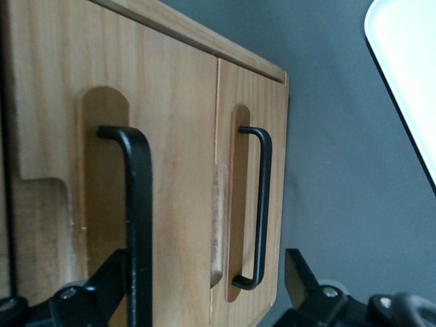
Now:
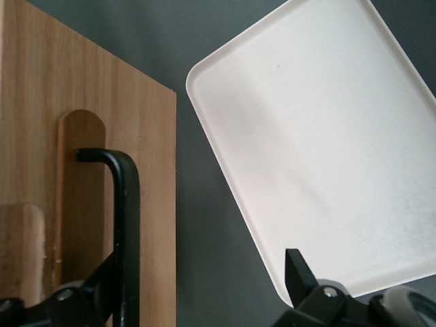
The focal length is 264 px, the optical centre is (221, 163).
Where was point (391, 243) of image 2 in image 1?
out of view
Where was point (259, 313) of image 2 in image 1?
out of view
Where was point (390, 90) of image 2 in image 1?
out of view
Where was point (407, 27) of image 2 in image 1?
out of view
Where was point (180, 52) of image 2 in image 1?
out of view
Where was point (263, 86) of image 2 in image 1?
out of view
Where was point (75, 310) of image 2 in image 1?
on the gripper
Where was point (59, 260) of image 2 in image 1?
moved
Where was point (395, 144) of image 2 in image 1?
out of view
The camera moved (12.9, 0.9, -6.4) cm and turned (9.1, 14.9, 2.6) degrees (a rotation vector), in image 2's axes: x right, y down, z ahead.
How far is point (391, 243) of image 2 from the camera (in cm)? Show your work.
In image 1: out of view, so can't triangulate
Estimated depth ≈ 31.4 cm
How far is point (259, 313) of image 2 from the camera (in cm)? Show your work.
In image 1: out of view, so can't triangulate
Estimated depth ≈ 37.2 cm
